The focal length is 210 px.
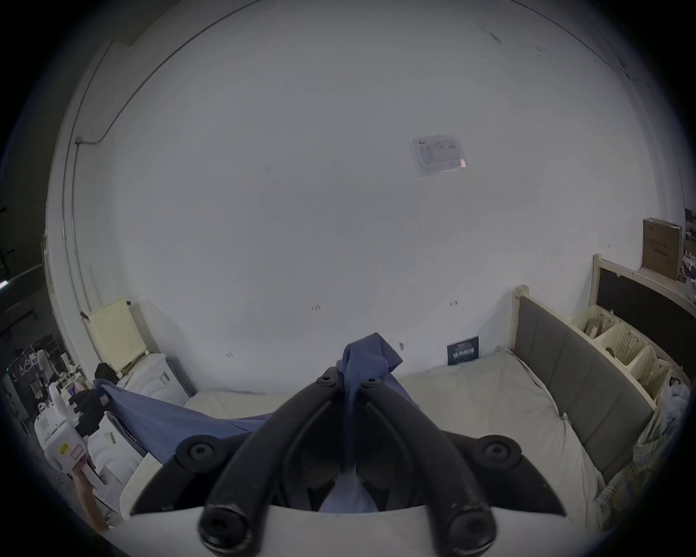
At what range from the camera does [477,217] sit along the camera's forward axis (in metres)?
0.77

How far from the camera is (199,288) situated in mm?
931

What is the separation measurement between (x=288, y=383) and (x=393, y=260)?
0.86 metres

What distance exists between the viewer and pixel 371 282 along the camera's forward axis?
2.834 feet

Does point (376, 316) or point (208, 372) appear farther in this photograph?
point (208, 372)

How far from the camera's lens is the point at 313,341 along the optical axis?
0.94 m

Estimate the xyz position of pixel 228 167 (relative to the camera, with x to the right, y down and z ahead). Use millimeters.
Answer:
(-559, -523, 774)

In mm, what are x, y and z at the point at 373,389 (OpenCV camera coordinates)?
(12, 50, 84)

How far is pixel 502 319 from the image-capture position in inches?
33.65

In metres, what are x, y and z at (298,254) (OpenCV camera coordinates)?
(-0.211, -0.103, 0.855)

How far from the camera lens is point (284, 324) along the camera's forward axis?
3.062 feet

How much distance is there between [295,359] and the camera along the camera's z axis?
0.97 m

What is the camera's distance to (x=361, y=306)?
2.921ft

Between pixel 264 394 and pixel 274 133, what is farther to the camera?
pixel 264 394

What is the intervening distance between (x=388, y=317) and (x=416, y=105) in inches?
38.45

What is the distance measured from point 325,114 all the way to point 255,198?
485mm

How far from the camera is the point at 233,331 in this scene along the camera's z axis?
969mm

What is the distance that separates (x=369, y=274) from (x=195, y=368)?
1.33 meters

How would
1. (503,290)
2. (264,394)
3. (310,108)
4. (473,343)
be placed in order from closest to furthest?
(310,108) → (503,290) → (473,343) → (264,394)

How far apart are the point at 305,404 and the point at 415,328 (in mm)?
908

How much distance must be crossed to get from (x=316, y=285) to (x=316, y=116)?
0.75 metres

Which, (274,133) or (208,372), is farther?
(208,372)

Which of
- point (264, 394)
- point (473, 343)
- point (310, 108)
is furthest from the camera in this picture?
point (264, 394)
